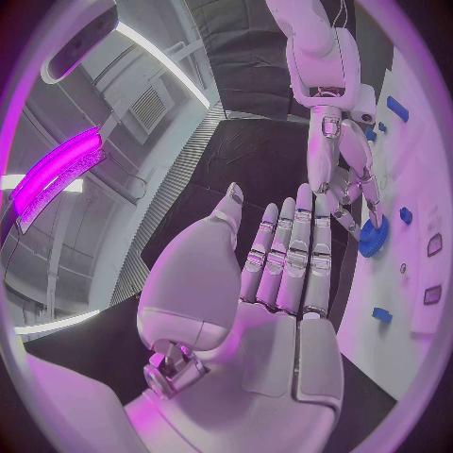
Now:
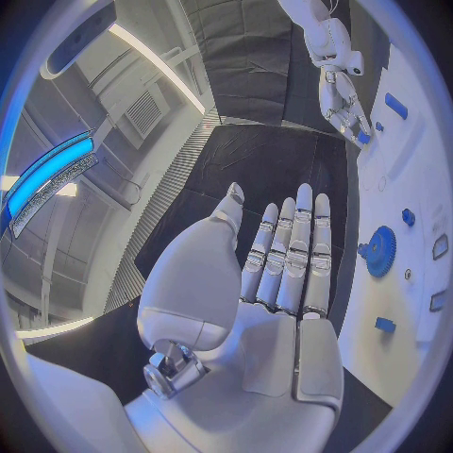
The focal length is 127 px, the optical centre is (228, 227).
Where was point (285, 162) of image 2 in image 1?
[290, 157]
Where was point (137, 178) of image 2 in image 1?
[142, 173]
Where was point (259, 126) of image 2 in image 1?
[264, 121]
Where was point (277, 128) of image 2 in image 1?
[283, 123]
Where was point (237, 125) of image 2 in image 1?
[242, 119]
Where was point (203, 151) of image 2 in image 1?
[208, 145]
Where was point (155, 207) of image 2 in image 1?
[160, 201]
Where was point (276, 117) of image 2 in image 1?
[282, 111]
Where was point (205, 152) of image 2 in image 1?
[210, 146]
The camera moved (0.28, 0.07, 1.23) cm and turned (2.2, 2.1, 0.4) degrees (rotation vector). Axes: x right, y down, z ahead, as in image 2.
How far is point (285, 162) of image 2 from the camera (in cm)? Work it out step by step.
Match in image 1: (290, 157)
Lens distortion: too large to triangulate
Estimated depth ≈ 87.6 cm
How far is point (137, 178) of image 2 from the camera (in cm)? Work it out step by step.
Match in image 1: (142, 173)
Lens distortion: too large to triangulate
Estimated depth ≈ 158.4 cm
